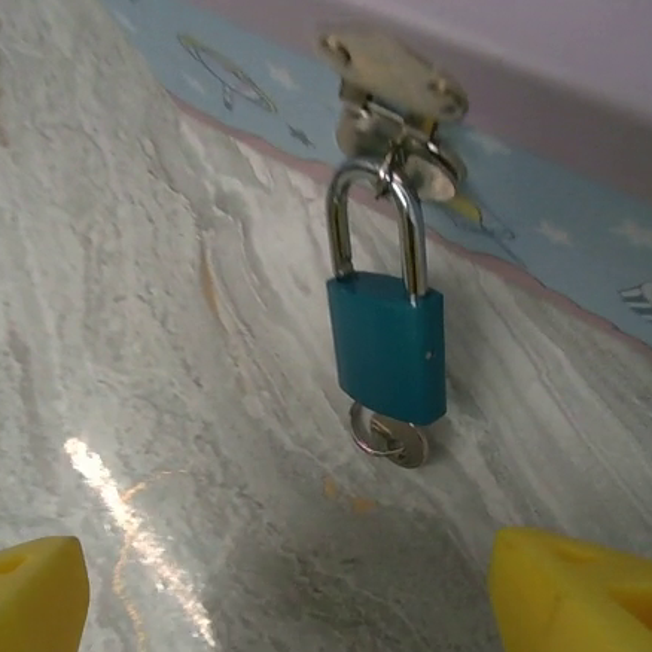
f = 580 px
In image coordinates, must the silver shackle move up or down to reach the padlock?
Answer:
down
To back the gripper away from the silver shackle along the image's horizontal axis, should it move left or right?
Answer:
left
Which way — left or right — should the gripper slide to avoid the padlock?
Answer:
left
